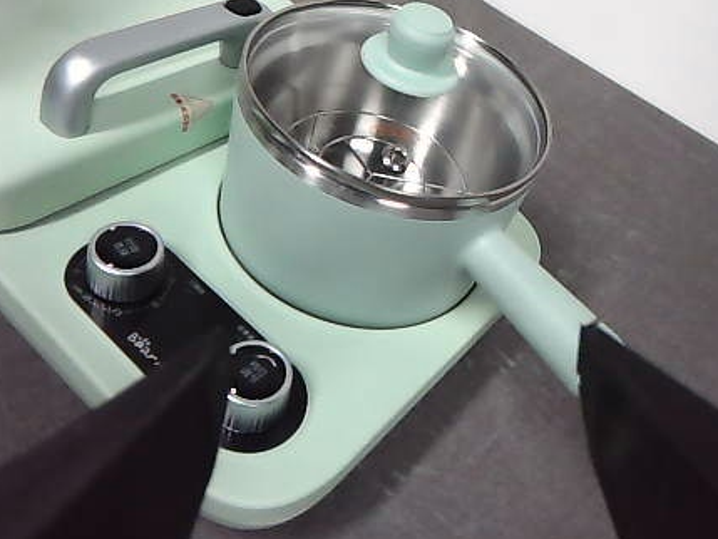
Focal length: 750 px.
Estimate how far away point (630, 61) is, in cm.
75.4
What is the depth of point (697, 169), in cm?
67.8
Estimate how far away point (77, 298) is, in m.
0.339
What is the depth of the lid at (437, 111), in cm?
38.1
